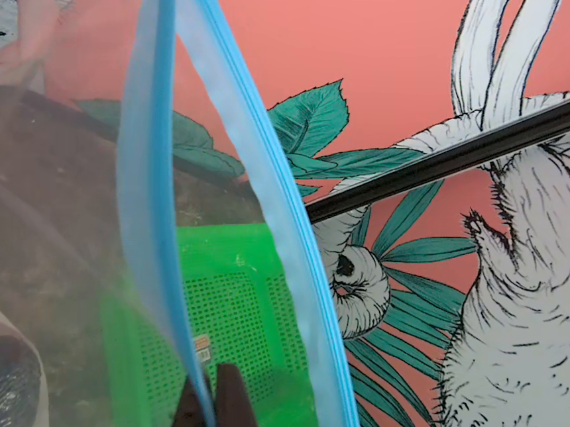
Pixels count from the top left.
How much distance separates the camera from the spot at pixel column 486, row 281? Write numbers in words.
Seventy-nine centimetres
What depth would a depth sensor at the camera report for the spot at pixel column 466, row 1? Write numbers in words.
Fifty-three centimetres
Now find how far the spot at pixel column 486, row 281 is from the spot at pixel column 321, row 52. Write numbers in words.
Forty-five centimetres
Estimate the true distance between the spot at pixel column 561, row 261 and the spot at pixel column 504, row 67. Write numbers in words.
Twenty-eight centimetres
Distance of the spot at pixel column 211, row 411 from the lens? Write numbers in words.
Eight centimetres
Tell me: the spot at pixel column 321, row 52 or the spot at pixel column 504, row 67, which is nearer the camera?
The spot at pixel column 321, row 52
